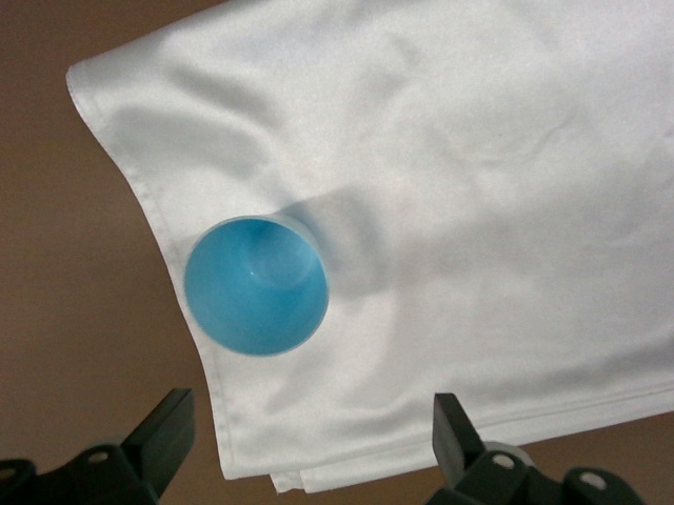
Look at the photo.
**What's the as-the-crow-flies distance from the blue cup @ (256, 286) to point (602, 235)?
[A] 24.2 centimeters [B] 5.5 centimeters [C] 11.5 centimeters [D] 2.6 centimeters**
A

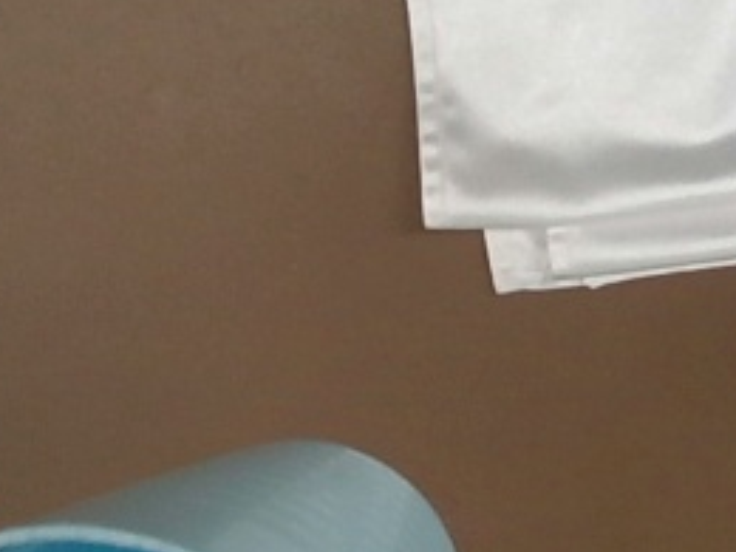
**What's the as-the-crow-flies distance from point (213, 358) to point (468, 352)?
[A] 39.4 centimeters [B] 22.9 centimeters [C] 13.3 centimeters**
C

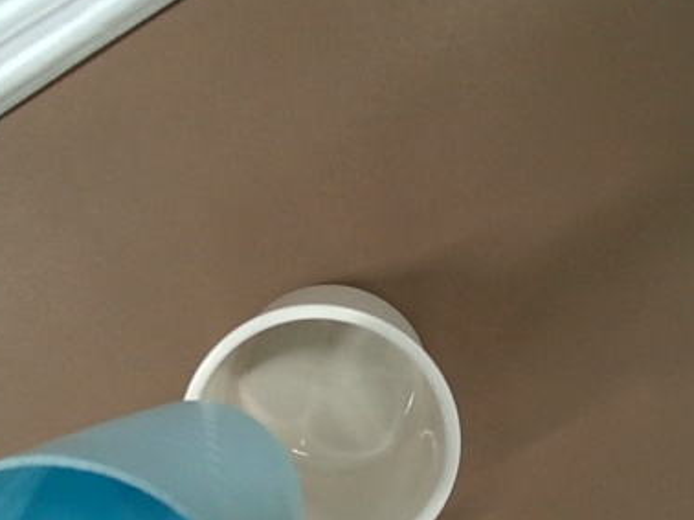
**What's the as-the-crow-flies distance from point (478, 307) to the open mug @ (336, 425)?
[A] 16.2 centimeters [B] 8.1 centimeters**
B

